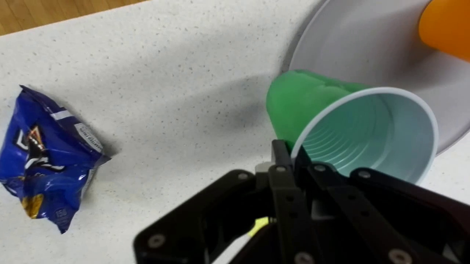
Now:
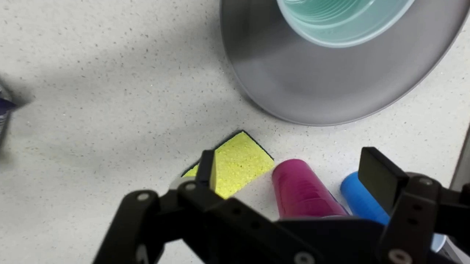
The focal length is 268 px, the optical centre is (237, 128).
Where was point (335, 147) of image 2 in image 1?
hidden
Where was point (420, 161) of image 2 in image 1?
hidden
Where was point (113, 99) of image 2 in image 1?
[185, 152]
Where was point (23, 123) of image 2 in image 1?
[108, 170]
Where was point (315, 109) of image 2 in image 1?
hidden
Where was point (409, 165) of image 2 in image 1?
hidden
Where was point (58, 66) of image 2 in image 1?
[145, 125]
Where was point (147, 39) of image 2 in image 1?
[220, 104]
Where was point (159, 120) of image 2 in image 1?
[220, 169]
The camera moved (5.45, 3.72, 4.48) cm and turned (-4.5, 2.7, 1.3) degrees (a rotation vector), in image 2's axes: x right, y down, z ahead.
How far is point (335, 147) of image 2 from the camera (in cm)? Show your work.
In image 1: hidden, so can't triangulate
Estimated depth ≈ 38.1 cm
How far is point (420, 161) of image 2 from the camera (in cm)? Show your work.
In image 1: hidden, so can't triangulate
Estimated depth ≈ 42.0 cm
